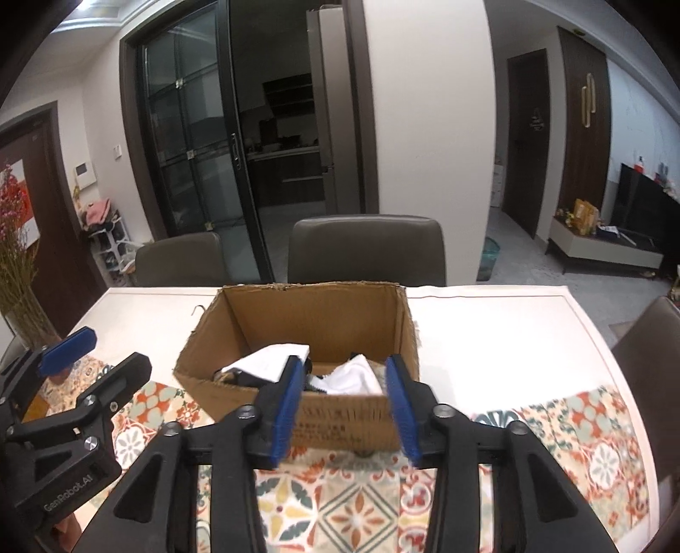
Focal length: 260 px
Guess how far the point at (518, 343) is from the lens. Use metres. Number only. 0.379
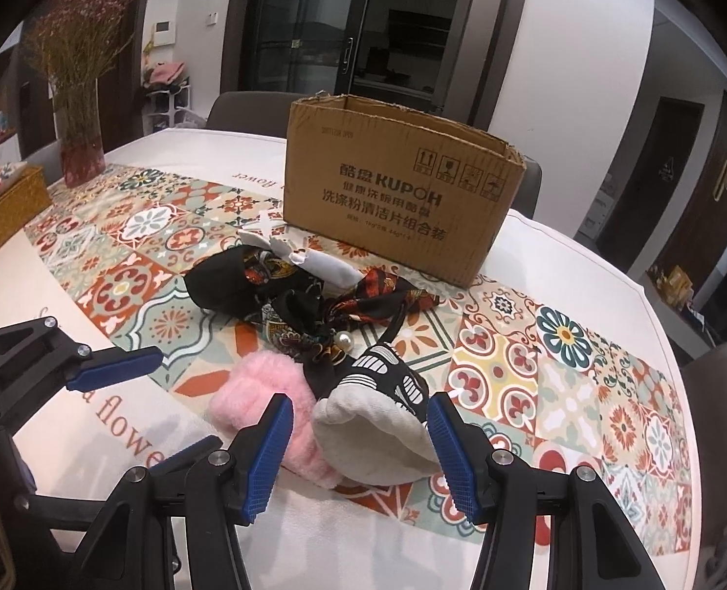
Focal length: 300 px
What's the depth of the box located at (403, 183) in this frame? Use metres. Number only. 0.264
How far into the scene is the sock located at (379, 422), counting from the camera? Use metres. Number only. 0.109
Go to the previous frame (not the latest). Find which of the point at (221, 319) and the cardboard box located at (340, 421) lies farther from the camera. point at (221, 319)
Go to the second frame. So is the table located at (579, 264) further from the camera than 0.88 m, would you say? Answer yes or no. No.
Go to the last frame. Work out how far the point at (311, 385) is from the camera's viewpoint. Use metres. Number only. 0.152
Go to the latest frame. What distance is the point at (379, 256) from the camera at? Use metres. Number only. 0.331
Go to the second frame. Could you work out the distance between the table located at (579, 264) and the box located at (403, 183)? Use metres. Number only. 0.409
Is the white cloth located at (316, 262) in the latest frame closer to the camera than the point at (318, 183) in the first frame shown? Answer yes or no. Yes.
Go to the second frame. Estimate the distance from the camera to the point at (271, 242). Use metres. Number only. 0.215
